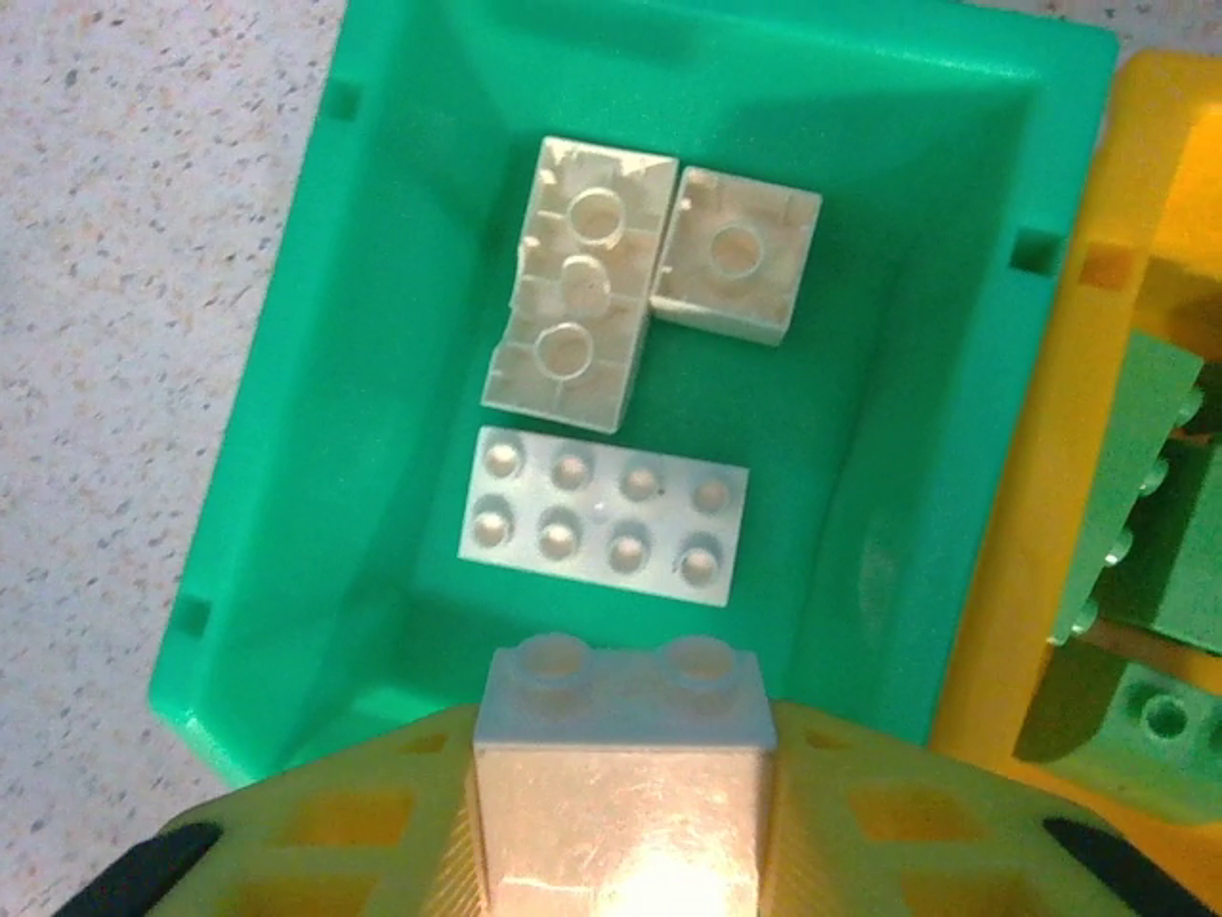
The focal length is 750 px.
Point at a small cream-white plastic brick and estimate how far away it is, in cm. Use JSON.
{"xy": [558, 507], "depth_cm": 17.2}
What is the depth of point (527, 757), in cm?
7.6
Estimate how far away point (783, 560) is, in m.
0.184
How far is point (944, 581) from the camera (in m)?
0.109
